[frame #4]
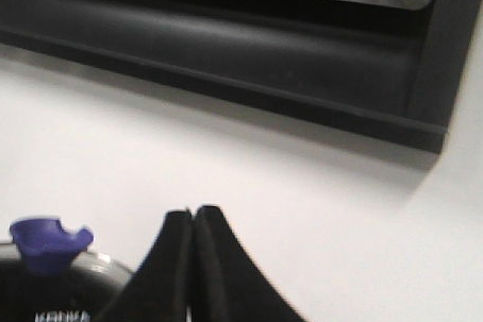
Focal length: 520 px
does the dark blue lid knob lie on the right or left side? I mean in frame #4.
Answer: Left.
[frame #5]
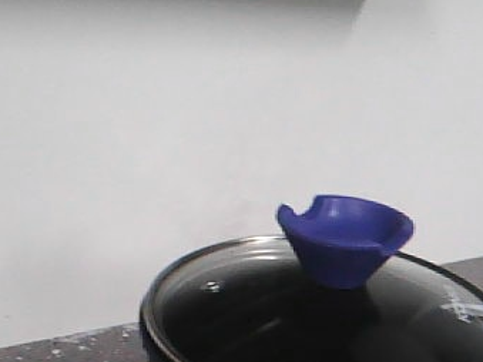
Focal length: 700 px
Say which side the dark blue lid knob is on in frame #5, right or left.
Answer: Right.
